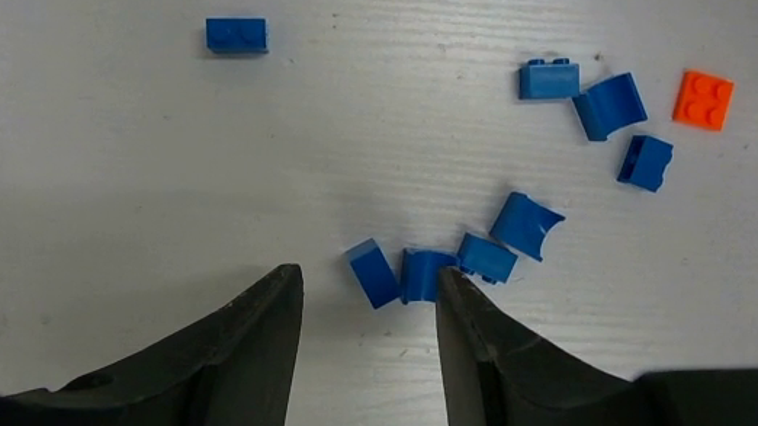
Q1. Can you estimate how wide the blue lego at (648,157) actually is? Measure in cm.
A1. 1.2

Q2. Checking: how far is the small orange lego at (703,102) from the blue lego at (648,157)? Measure in cm.
A2. 2.7

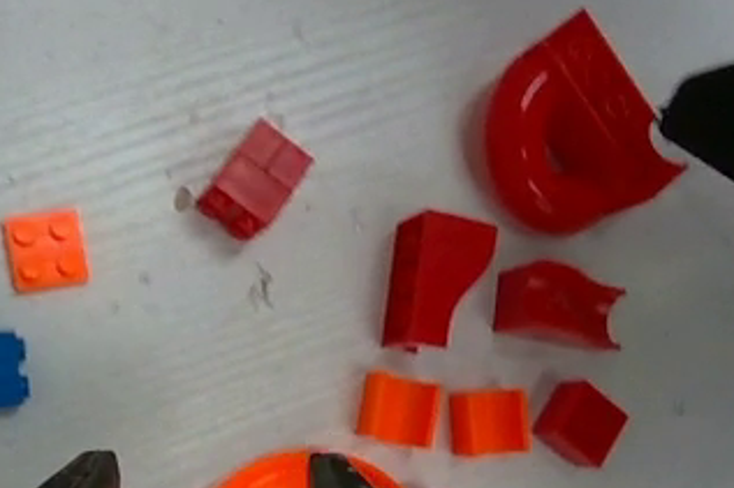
Q3. Can you estimate how wide the small orange lego at (47,244) actually is? Measure in cm.
A3. 1.6

